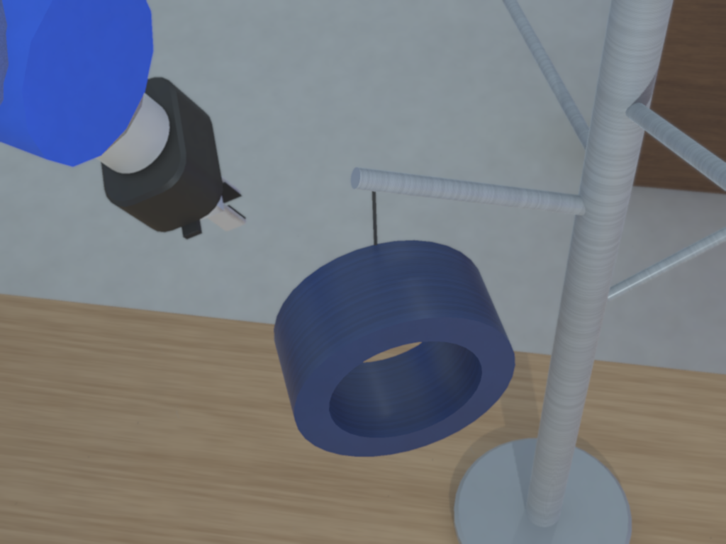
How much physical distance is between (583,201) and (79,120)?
0.257m

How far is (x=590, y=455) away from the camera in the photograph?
0.803m

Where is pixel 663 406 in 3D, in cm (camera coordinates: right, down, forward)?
(23.0, 10.3, 84.1)

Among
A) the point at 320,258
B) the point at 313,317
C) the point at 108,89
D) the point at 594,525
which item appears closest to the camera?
the point at 313,317

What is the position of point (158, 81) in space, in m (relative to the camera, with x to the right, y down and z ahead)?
(-0.129, -0.120, 0.691)

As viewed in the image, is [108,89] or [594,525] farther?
[594,525]

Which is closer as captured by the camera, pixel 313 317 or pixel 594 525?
pixel 313 317

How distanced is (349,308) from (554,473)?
0.274m

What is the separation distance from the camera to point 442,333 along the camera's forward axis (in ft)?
1.629

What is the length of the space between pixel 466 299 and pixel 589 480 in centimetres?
33.4

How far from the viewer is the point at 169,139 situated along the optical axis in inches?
26.47

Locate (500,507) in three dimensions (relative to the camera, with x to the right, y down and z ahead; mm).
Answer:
(97, 166, 775)

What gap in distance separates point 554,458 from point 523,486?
0.098 metres

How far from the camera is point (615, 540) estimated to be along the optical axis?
756mm

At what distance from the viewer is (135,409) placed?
85.5 cm

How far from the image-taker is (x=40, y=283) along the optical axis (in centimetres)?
213.5

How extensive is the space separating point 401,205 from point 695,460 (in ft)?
4.813

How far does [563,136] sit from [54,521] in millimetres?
1759

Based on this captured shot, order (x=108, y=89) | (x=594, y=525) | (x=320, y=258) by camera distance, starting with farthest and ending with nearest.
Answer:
(x=320, y=258)
(x=594, y=525)
(x=108, y=89)

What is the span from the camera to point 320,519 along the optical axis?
78.9 cm

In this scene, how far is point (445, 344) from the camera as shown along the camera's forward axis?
568 mm

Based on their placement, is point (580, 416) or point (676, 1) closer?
point (580, 416)

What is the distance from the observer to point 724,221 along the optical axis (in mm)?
2184
